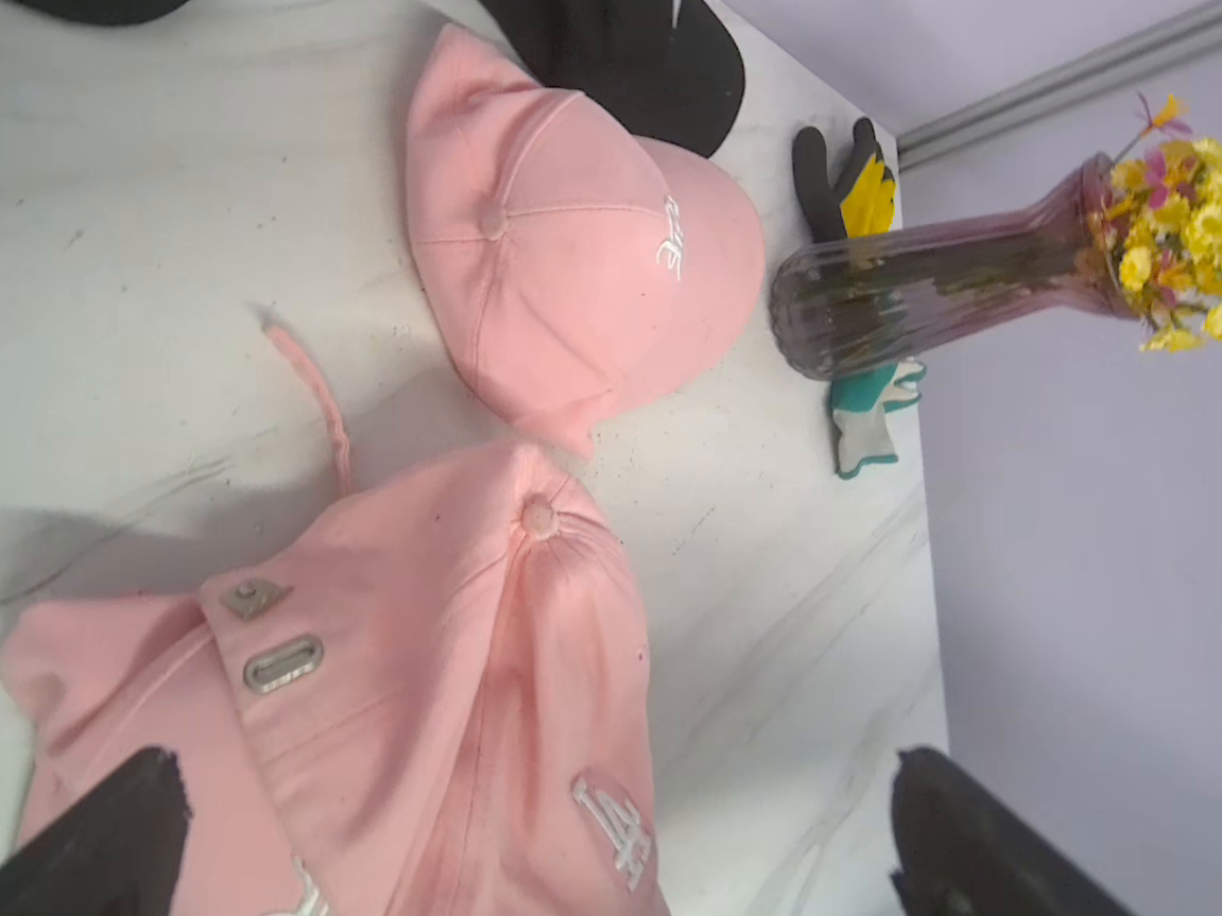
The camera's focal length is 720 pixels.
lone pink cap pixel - (582, 244)
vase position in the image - (923, 275)
